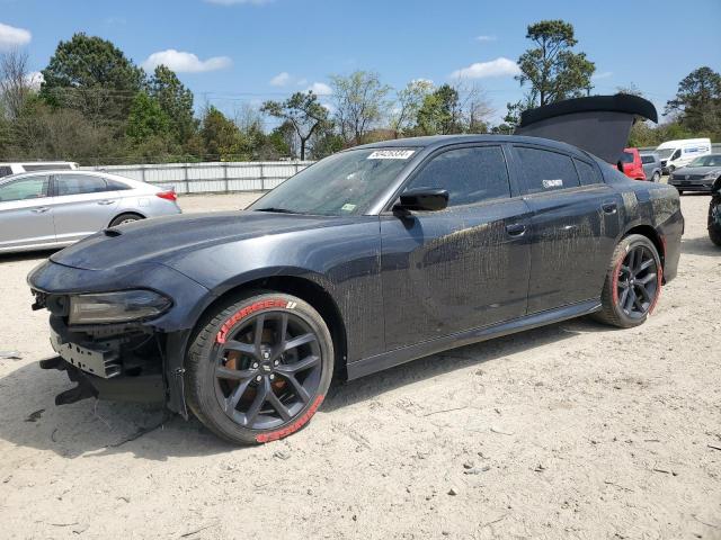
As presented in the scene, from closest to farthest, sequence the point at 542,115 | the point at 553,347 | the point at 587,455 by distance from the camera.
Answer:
the point at 587,455, the point at 553,347, the point at 542,115

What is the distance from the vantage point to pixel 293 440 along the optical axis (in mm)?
2875

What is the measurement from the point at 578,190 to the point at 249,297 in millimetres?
2715

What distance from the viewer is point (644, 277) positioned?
469 centimetres

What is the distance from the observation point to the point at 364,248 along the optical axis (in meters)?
3.05

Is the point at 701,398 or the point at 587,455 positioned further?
the point at 701,398

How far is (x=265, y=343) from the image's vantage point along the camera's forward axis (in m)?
2.89

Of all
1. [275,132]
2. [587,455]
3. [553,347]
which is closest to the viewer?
[587,455]

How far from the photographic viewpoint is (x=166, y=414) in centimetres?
317

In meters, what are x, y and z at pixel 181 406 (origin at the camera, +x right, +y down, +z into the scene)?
(-0.82, 0.63, 2.60)

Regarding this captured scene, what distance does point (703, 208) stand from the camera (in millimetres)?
14672

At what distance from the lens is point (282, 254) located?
282cm

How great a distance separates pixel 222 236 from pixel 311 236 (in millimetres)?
451

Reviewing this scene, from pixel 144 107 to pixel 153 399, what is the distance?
56897 mm

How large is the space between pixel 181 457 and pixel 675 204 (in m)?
4.46

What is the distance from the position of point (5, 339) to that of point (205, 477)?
3.14 m

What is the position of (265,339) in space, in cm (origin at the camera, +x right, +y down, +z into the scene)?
(-49, 35, 290)

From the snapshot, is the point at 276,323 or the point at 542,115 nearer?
the point at 276,323

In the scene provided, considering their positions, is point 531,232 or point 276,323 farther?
point 531,232

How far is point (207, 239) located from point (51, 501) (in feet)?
4.35

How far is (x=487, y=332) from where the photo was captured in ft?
11.9

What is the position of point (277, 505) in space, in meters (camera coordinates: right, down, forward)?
(-0.34, 0.97, 2.33)

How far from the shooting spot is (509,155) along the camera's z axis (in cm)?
394
